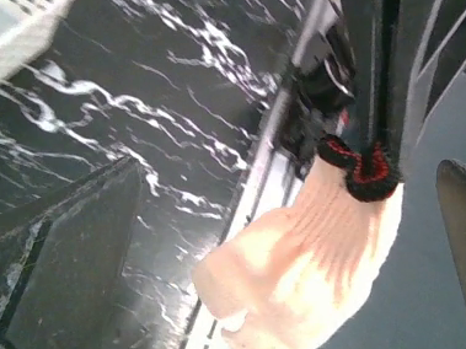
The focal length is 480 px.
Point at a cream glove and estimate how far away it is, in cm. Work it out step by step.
Pixel: (282, 285)
Endpoints: (268, 212), (361, 306)
Apparent size = sqrt((361 - 268)**2 + (306 - 212)**2) = 132 px
Actual size ~ 5.2 cm
Depth = focal length * actual size / apparent size = 480 * 5.2 / 132 = 18.9 cm
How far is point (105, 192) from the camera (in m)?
0.122
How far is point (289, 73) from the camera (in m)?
0.592
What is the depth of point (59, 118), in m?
0.412
